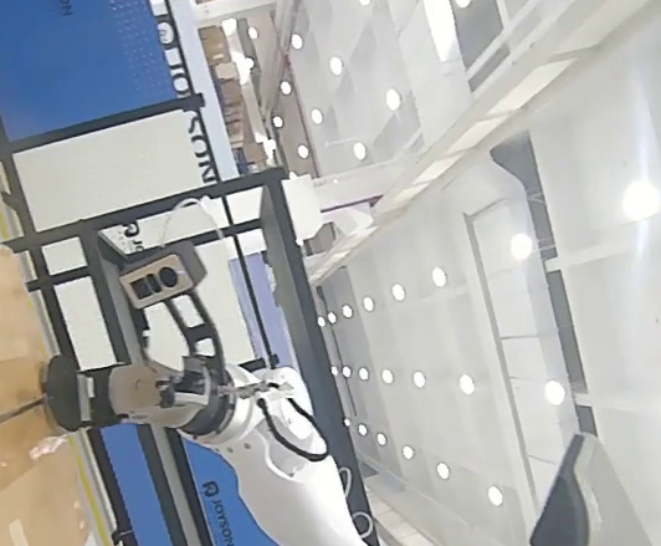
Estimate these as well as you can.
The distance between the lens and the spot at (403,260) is 6.554 metres.
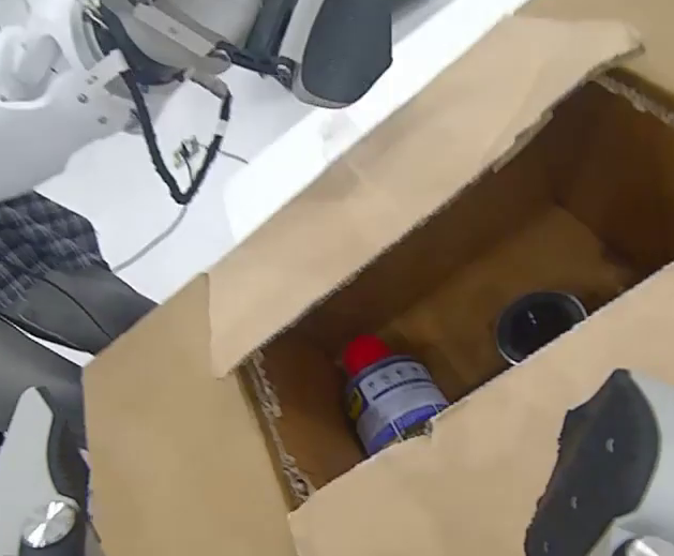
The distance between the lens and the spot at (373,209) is 0.283 metres.
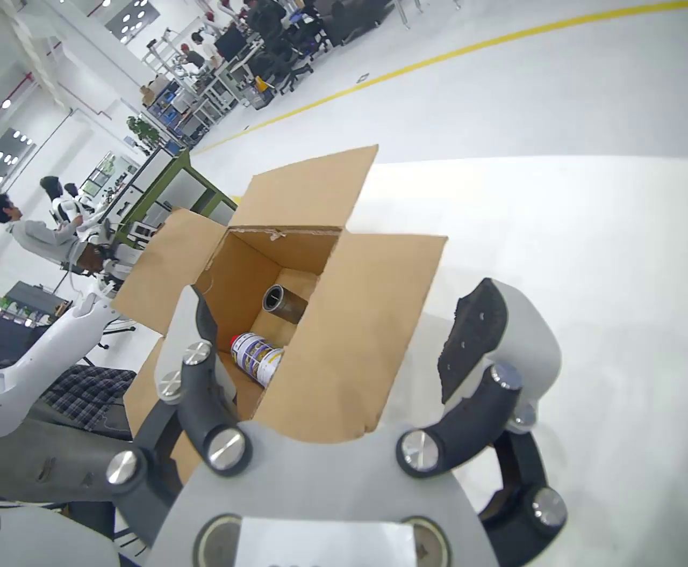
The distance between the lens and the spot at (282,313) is 0.443 metres.
